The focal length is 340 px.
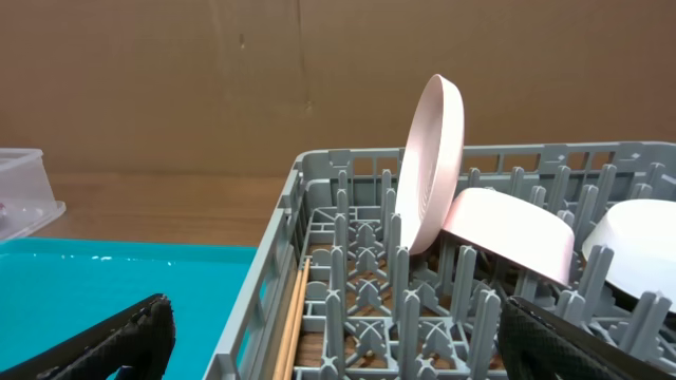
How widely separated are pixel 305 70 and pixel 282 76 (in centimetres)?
4.2

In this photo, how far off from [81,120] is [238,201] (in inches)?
15.37

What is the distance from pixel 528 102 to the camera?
1.822 ft

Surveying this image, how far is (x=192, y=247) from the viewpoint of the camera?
42.4cm

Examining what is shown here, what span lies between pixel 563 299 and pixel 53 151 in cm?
90.2

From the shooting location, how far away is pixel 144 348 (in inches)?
3.20

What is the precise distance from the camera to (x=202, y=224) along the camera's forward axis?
50.8cm

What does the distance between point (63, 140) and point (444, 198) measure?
2.558 ft

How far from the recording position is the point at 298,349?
0.303m

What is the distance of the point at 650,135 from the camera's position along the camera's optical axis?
1.809 ft

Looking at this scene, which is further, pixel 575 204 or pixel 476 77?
pixel 476 77

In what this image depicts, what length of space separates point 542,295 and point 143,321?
1.080 feet

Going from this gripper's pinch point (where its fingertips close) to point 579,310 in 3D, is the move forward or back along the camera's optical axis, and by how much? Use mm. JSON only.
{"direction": "forward", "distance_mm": 128}

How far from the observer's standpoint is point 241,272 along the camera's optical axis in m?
0.399

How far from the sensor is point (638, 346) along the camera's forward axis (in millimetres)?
234

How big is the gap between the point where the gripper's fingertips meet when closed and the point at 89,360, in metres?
0.055

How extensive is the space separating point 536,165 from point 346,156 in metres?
0.255

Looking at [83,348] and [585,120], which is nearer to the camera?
[83,348]

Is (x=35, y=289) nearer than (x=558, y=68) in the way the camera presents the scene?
Yes

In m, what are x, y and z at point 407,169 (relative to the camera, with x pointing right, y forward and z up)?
(0.089, 0.425, 0.023)

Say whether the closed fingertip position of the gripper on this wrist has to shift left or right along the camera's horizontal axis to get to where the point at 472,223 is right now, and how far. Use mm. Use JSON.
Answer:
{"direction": "right", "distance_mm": 112}

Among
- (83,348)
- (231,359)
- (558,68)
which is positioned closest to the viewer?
(83,348)

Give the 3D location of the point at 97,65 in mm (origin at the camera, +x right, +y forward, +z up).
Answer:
(-436, 625, 225)

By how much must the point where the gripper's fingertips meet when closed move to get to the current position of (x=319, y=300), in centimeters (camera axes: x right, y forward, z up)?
(-1.5, 24.1, -7.5)

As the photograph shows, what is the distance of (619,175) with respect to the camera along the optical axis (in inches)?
17.88

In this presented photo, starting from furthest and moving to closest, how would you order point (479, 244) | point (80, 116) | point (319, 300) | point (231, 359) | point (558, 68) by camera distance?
1. point (80, 116)
2. point (558, 68)
3. point (319, 300)
4. point (479, 244)
5. point (231, 359)

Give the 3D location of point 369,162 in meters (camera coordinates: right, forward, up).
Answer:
(0.048, 0.483, 0.036)
